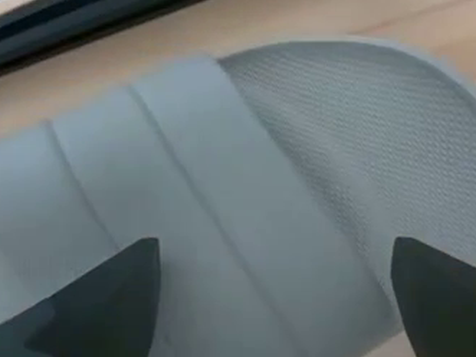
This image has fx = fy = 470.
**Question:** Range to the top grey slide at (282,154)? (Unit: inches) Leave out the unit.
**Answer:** 5.1

